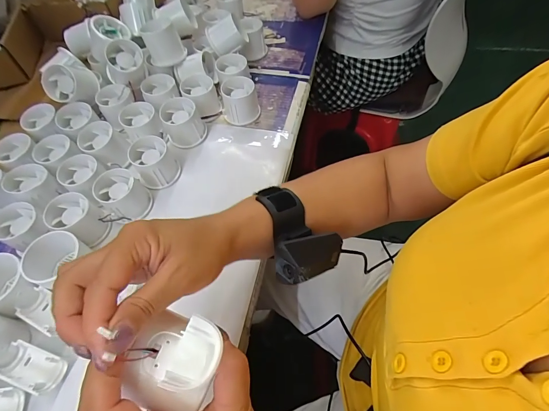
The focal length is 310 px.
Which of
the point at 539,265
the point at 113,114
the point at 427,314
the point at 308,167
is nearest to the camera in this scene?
the point at 539,265

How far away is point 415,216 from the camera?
0.345 metres

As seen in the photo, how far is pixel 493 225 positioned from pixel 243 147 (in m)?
0.352

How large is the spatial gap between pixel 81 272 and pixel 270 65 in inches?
19.12

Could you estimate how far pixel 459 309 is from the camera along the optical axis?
0.653 feet

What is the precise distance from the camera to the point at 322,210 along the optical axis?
29.8cm

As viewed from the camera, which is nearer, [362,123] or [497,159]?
[497,159]

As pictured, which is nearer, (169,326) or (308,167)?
(169,326)

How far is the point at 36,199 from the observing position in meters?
0.394

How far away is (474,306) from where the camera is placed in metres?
0.192

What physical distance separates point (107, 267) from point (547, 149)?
27.2 cm

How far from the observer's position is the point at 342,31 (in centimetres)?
72.1

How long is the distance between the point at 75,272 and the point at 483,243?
25.5 centimetres

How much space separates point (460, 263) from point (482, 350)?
53 mm

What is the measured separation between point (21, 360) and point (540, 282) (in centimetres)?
44.6

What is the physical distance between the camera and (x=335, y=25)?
0.717m

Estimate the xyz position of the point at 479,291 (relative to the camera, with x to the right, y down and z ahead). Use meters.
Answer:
(0.125, 0.053, 0.192)

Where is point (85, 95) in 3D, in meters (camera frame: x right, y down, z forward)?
(-0.275, -0.161, 0.458)

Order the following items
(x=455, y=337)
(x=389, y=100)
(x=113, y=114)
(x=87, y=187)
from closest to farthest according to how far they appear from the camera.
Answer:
1. (x=455, y=337)
2. (x=87, y=187)
3. (x=113, y=114)
4. (x=389, y=100)

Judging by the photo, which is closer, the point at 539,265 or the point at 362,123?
the point at 539,265

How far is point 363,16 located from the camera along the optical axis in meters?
0.669

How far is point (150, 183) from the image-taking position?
17.29 inches

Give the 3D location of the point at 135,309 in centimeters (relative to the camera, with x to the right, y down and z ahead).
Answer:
(-8.0, 6.0, 18.2)
